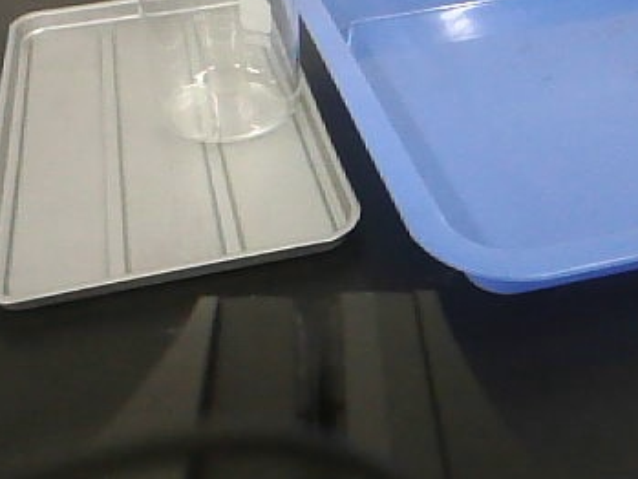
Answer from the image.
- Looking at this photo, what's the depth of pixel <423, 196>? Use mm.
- About 327 millimetres
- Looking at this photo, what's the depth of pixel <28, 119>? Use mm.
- About 438 millimetres
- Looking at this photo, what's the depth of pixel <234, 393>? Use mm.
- About 93 millimetres
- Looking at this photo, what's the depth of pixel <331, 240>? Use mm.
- About 346 millimetres
